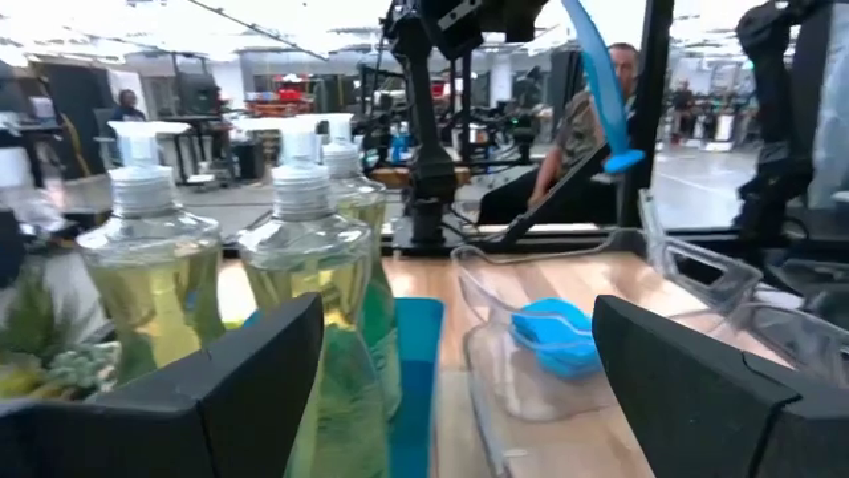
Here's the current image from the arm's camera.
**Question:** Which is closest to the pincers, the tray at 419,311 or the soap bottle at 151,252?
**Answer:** the soap bottle

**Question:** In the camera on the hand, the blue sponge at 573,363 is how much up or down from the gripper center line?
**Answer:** 7.8 inches down

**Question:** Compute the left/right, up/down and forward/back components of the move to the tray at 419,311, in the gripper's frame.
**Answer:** 0.8 inches left, 6.4 inches down, 11.8 inches forward

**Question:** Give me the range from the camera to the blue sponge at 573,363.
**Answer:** 16.5 inches

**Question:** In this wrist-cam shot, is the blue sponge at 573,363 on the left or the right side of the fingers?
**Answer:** right

